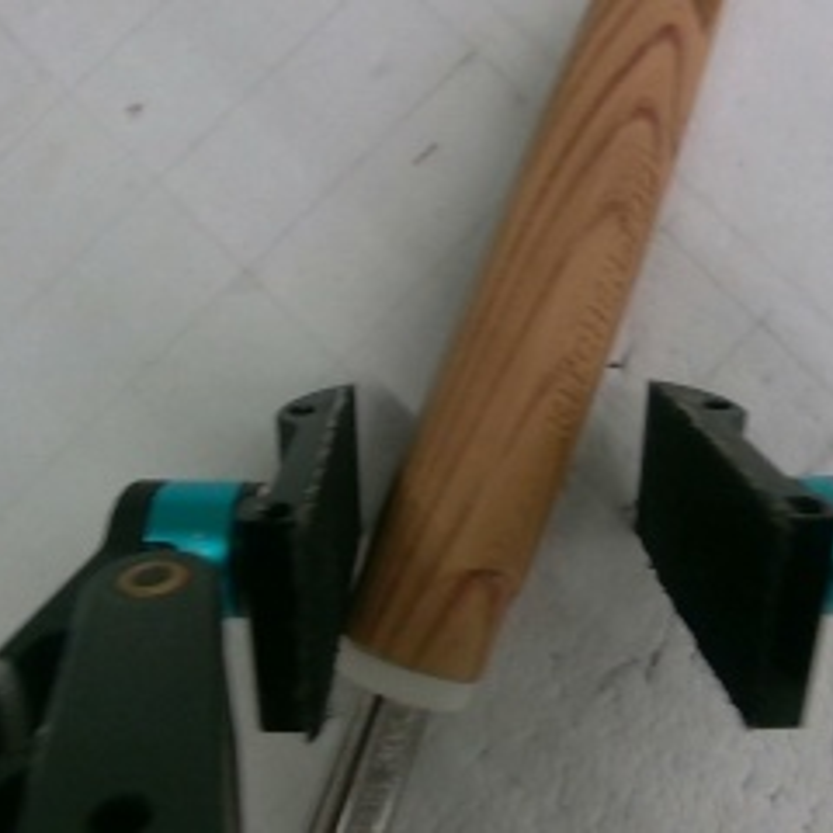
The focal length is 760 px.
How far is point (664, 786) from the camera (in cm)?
10.4
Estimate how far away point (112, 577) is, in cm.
6.5
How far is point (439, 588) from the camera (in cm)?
8.7
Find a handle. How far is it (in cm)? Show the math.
Pixel: (539, 348)
Endpoints: (467, 316), (603, 368)
Apparent size = sqrt((603 - 467)^2 + (368 - 316)^2) = 146 px
Real size ≈ 1.8 cm
Depth = focal length * real size / apparent size = 760 * 1.8 / 146 = 9.4 cm
